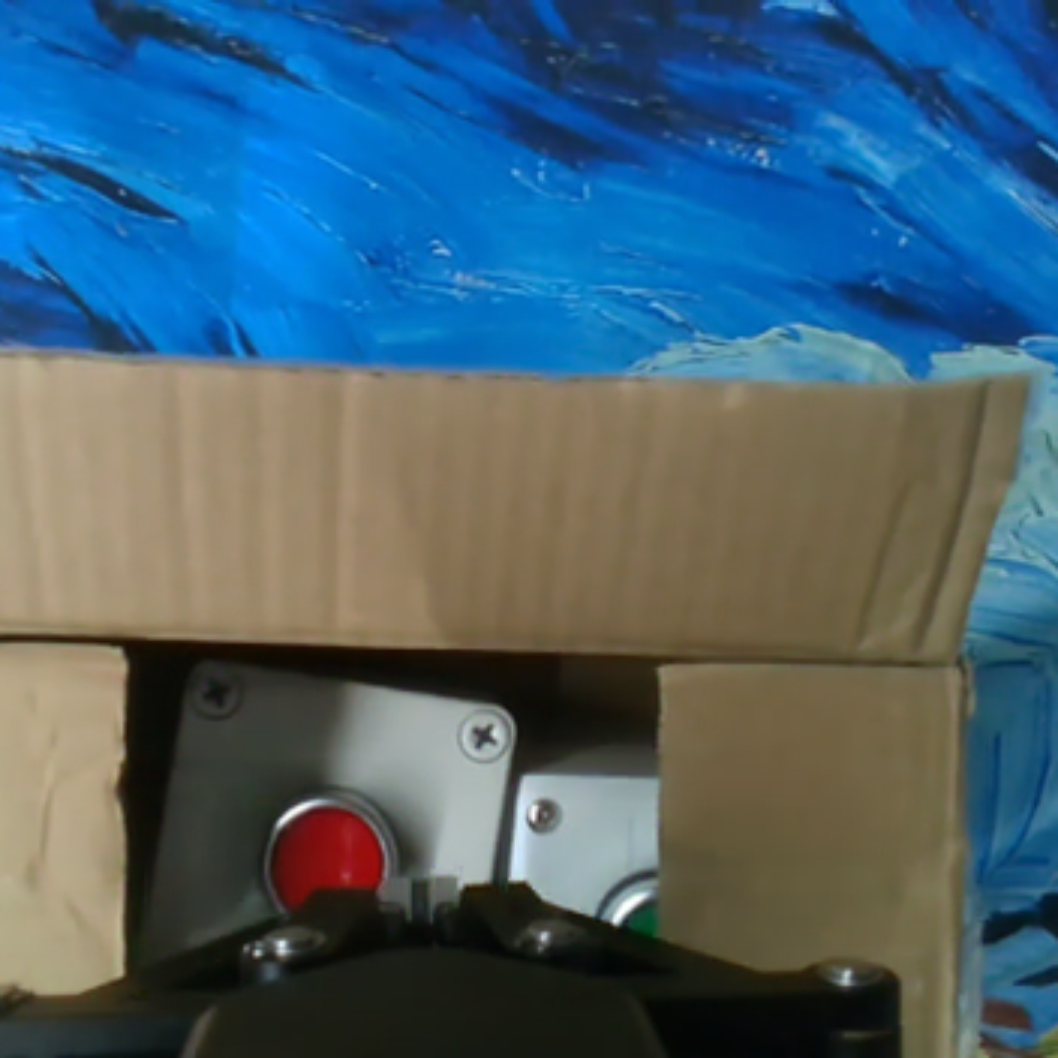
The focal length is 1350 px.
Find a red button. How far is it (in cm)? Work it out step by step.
Position in the image: (326, 852)
Opposite edges: (270, 866), (381, 838)
Size in the image = √((381 - 270)² + (866 - 838)²) = 114 px
Physical size ≈ 2.4 cm
Depth = focal length × physical size / size in the image = 1350 × 2.4 / 114 = 28.4 cm
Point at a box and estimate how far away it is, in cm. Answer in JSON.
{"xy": [692, 542], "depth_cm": 23.5}
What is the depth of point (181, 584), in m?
0.23
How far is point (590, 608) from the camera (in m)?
0.24
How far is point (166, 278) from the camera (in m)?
0.38
